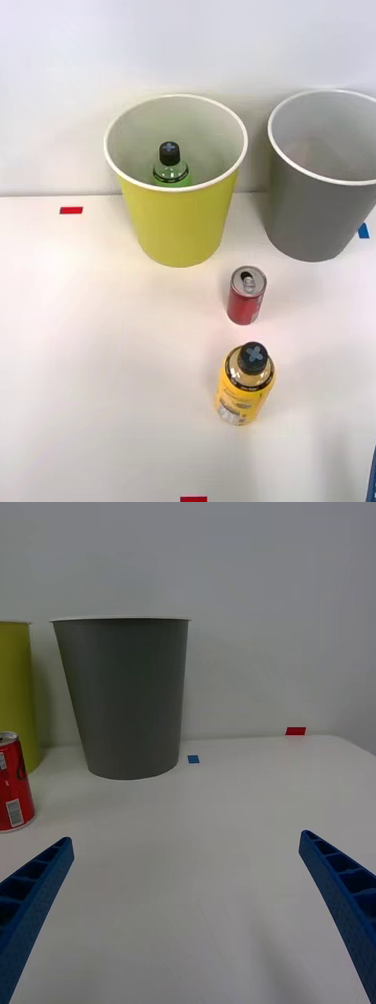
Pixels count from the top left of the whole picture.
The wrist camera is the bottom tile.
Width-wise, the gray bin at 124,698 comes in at 16.7 centimeters.
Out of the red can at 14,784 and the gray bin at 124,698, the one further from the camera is the gray bin.
